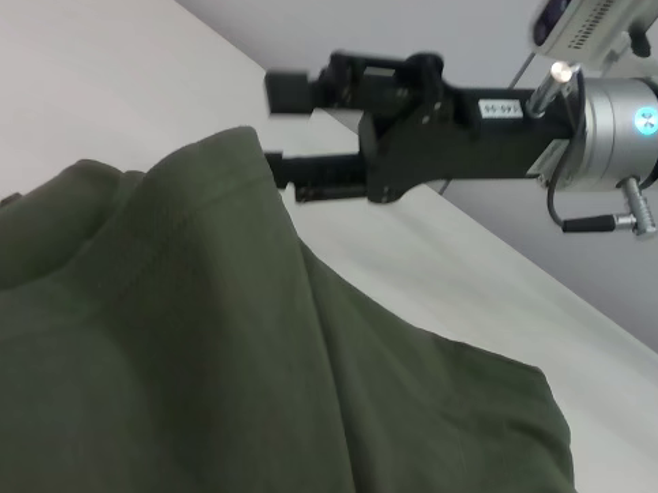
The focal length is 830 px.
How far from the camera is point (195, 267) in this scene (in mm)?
250

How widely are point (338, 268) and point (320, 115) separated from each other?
370 millimetres

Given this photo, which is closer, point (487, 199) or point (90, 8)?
point (90, 8)

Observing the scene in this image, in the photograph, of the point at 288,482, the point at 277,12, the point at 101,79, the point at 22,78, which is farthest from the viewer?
the point at 277,12

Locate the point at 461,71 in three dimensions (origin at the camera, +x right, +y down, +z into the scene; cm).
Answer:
(13.2, -17.4, 83.3)

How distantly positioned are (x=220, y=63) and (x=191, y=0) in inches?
7.70

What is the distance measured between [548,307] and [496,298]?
0.088 meters

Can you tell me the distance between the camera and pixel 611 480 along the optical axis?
0.440 m

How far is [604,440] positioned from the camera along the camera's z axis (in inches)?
19.06

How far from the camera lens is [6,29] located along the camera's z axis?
53.2 centimetres

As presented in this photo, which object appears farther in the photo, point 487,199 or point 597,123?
point 487,199

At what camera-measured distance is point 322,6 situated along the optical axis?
882 millimetres

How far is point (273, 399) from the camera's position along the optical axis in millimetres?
232

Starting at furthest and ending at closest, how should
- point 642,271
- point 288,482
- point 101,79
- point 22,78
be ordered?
point 642,271 → point 101,79 → point 22,78 → point 288,482

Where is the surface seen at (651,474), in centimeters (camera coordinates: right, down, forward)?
(19.0, 13.5, 48.1)

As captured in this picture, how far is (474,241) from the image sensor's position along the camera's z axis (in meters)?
0.728

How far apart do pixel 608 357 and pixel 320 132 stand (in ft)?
1.044

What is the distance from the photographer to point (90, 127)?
1.532ft

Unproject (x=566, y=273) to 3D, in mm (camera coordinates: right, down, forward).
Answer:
(234, 26, 812)

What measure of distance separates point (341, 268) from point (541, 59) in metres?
0.418

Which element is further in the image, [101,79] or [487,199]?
[487,199]

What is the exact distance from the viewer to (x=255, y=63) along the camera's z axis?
87.4 cm

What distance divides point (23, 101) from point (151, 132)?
8.4 cm
